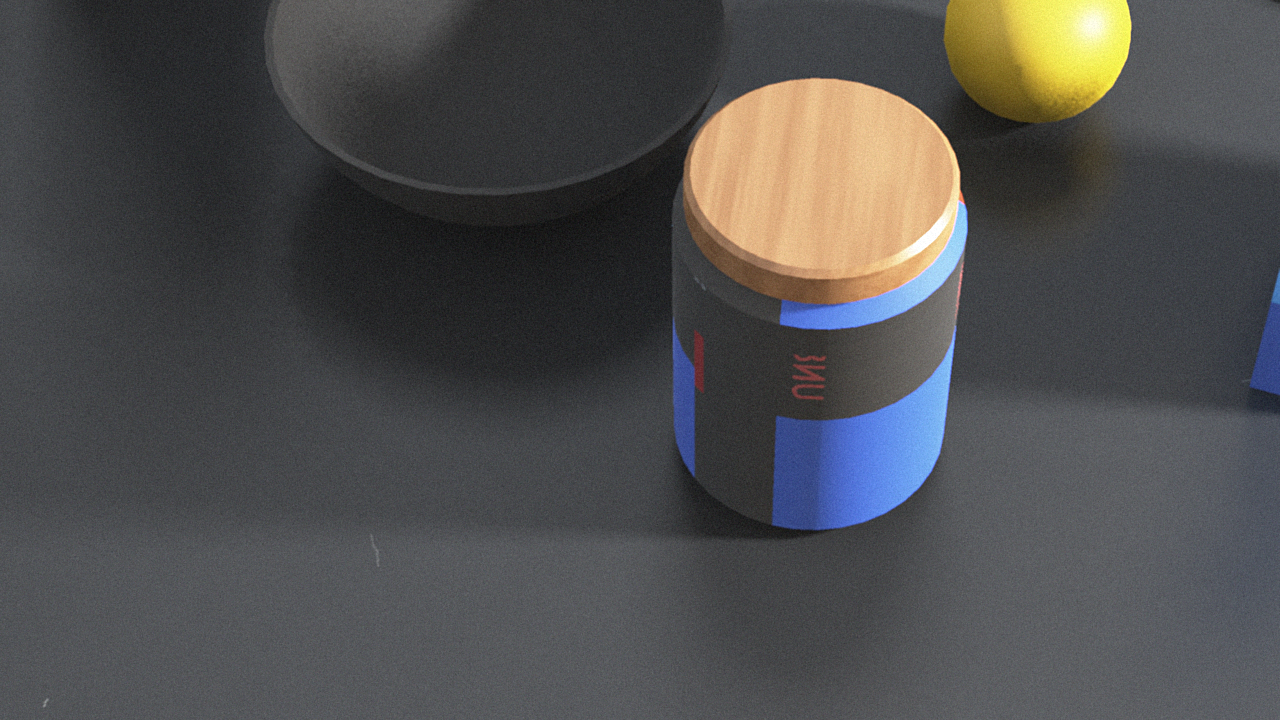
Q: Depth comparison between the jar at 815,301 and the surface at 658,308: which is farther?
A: Comparing how far the jar at 815,301 and the surface at 658,308 are from the camera, the farther is the surface at 658,308.
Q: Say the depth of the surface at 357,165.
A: The surface at 357,165 appears at a camera distance of 883 mm.
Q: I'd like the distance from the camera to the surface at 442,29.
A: Relative to the camera, the surface at 442,29 sits at a depth of 988 mm.
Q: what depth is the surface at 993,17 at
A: In camera coordinates, the surface at 993,17 has a depth of 927 mm.
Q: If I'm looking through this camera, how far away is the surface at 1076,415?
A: The camera depth at the surface at 1076,415 is 880 mm.
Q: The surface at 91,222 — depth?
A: The camera depth at the surface at 91,222 is 943 mm.
